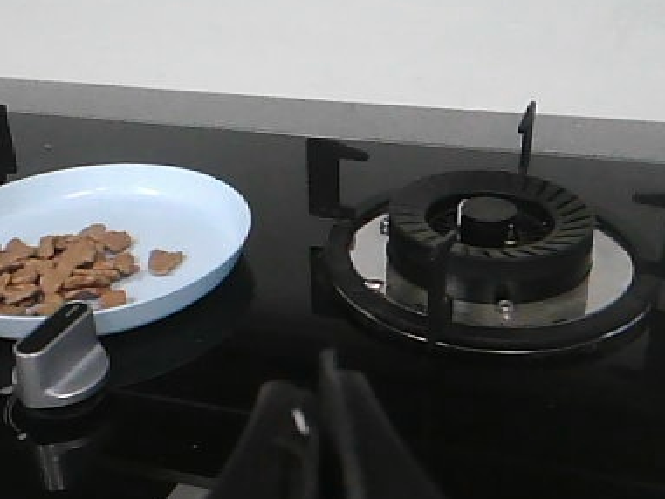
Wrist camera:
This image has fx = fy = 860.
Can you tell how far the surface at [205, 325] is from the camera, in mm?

430

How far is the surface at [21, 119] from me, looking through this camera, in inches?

28.4

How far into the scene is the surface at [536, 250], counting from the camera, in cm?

43.0

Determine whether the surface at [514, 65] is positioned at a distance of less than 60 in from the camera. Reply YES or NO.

YES

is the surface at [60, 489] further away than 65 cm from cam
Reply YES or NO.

NO

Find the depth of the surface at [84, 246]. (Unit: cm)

47.4

